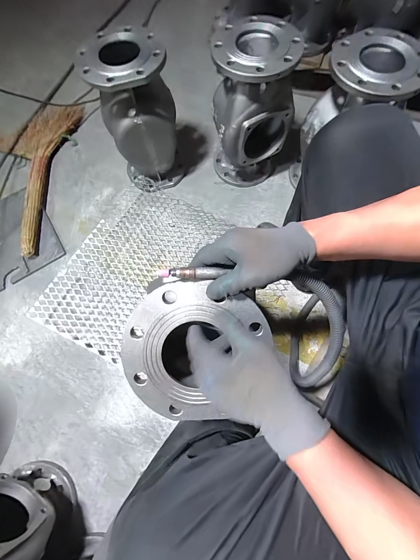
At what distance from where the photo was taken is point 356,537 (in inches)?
8.45

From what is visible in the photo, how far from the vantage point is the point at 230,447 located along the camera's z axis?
12.47 inches

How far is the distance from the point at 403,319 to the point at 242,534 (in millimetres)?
302

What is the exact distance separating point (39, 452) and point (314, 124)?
3.771 ft

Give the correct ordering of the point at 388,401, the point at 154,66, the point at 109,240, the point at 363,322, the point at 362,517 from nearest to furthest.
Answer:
the point at 362,517, the point at 388,401, the point at 363,322, the point at 154,66, the point at 109,240

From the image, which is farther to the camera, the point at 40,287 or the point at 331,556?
the point at 40,287

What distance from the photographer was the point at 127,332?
35.1 centimetres

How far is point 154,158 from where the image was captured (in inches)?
29.73

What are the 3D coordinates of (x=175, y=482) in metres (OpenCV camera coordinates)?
(-0.035, 0.207, 0.254)

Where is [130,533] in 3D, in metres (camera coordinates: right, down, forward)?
(-0.069, 0.221, 0.217)

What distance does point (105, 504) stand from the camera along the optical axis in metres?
0.606

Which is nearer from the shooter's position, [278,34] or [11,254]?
[278,34]

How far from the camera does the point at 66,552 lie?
546 mm

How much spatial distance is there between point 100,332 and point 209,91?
110.3 centimetres

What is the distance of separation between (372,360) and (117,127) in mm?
781

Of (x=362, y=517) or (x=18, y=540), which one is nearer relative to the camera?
(x=362, y=517)

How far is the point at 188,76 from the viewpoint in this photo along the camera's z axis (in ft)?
3.375

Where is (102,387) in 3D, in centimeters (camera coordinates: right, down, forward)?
(-29.9, 29.9, 69.1)

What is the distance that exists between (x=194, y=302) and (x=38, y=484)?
62.4 cm

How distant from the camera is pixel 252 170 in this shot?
2.889 ft

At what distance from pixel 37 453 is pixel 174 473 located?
59.9 centimetres

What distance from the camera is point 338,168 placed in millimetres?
365

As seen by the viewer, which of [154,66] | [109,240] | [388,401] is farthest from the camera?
[109,240]
